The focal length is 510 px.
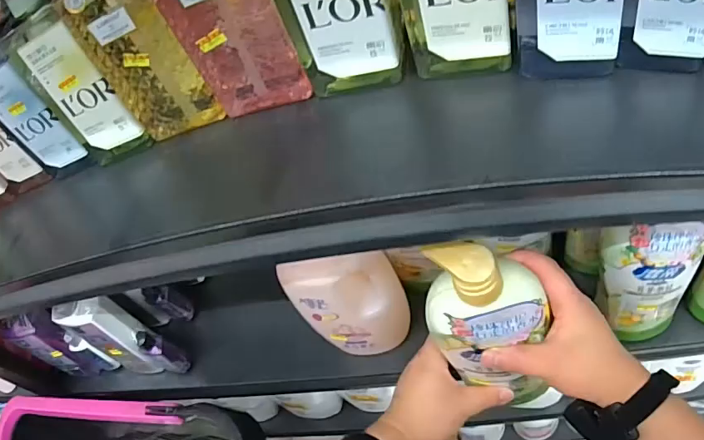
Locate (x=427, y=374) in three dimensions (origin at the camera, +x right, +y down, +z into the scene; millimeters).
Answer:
(67, 141, 450)

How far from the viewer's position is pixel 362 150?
14.88 inches

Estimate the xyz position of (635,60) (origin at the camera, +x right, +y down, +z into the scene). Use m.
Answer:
(0.187, -0.121, 0.309)

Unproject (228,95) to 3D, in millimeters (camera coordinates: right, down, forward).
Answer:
(-103, -100, 398)

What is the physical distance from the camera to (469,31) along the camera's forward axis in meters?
0.320

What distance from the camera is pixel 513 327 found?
35.2 centimetres

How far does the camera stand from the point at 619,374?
0.344 metres

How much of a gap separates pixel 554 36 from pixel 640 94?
0.088 metres

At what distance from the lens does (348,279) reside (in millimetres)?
508

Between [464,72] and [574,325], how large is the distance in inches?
8.33

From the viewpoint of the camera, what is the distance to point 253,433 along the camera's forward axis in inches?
21.44

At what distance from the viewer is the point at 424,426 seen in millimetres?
425

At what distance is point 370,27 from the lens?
32.9 centimetres

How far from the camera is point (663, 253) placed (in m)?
0.372
